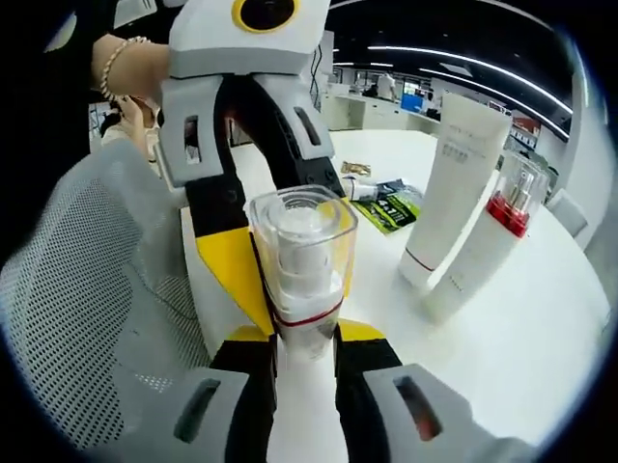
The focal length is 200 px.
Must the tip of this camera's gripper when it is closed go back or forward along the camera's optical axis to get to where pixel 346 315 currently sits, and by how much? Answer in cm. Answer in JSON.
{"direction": "forward", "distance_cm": 4.6}

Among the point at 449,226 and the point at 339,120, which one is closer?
the point at 449,226

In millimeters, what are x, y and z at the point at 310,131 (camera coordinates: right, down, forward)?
(2, -53, 98)

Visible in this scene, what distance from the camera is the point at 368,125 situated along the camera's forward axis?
267.6 centimetres

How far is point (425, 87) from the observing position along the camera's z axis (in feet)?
12.535

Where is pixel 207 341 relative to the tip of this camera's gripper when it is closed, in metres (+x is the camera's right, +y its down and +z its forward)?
(-0.099, 0.042, 0.020)

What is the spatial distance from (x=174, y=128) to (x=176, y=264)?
0.213 meters

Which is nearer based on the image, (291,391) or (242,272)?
(242,272)

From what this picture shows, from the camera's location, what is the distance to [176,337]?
0.150 meters

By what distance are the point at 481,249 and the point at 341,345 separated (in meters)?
0.119

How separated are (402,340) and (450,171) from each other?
0.150 m

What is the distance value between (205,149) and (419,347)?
212mm

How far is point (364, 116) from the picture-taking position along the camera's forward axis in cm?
265.1

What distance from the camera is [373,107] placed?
245.0cm

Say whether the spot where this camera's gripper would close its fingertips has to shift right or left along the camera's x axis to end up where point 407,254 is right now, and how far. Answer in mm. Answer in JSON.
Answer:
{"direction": "right", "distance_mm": 94}

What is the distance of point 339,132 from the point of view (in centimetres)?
69.0

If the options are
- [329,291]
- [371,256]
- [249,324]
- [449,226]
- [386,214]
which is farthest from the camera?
[386,214]

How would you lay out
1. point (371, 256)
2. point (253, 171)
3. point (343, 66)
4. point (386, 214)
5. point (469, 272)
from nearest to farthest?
point (469, 272) → point (371, 256) → point (386, 214) → point (253, 171) → point (343, 66)

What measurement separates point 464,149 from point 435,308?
0.143 metres

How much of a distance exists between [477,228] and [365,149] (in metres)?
0.496

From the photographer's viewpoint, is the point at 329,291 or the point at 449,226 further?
the point at 449,226

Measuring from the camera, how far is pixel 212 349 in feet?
0.467

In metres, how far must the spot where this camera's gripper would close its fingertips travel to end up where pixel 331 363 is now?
0.053

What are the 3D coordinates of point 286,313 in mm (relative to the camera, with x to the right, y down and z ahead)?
(-7, 31, 73)

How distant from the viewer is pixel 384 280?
20.3 cm

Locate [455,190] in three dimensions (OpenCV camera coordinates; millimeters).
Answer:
(117, -33, 127)

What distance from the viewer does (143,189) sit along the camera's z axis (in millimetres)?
242
